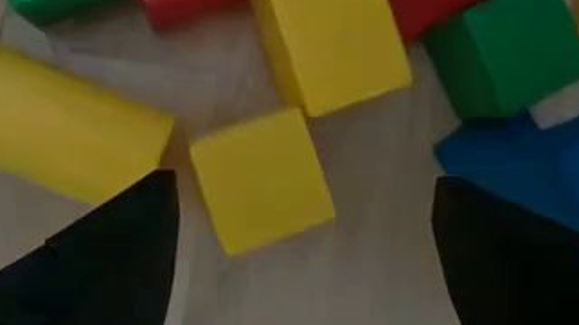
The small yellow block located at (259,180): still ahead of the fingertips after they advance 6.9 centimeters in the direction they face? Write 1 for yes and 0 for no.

0

